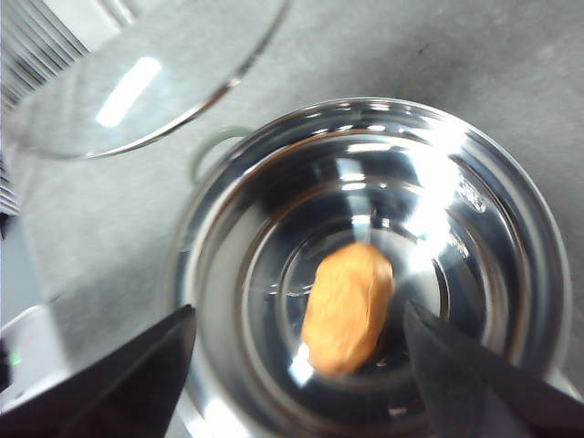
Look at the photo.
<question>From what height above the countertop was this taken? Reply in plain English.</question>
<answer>It's 37.2 cm up.</answer>
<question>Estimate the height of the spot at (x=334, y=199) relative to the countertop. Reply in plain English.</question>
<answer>Its height is 5.7 cm.</answer>
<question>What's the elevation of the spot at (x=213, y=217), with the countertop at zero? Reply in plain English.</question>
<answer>Its height is 11.7 cm.</answer>
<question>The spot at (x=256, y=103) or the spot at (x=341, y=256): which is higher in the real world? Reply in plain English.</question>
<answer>The spot at (x=341, y=256) is higher.</answer>
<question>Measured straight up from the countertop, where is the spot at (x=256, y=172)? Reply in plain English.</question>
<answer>It's 11.8 cm up.</answer>
